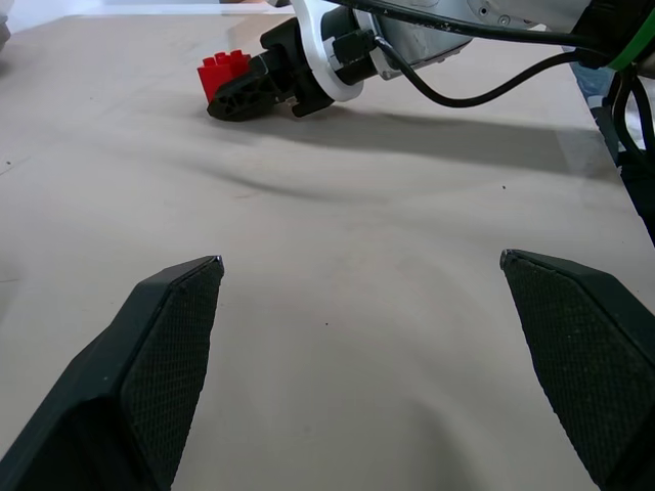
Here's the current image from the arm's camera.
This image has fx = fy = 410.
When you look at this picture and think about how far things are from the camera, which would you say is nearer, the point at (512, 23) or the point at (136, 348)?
point at (136, 348)
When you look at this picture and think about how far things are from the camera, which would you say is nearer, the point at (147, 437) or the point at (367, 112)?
point at (147, 437)
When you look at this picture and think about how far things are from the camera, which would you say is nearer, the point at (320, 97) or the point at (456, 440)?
point at (456, 440)
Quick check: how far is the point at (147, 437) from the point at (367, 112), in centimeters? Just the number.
28.8
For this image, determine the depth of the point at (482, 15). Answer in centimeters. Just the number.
22.6
